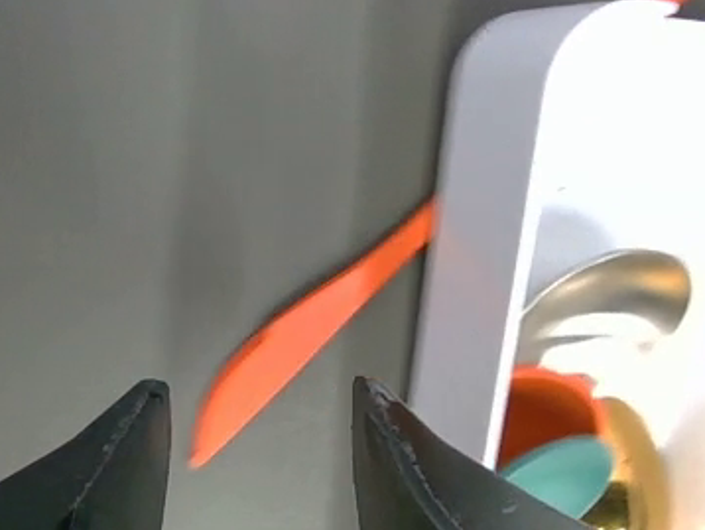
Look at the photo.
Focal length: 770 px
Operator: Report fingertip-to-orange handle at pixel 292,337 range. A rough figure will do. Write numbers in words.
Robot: four centimetres
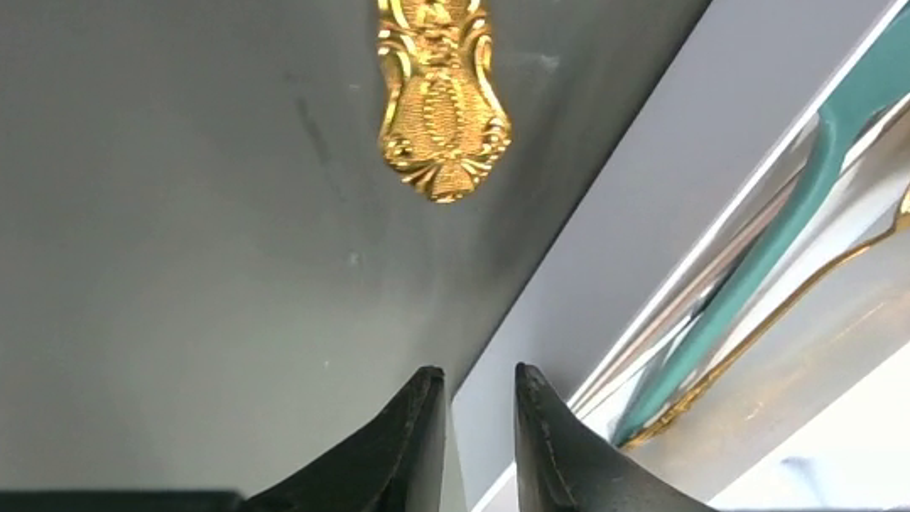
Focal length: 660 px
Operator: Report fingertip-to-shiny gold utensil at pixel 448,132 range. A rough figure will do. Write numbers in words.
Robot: six centimetres
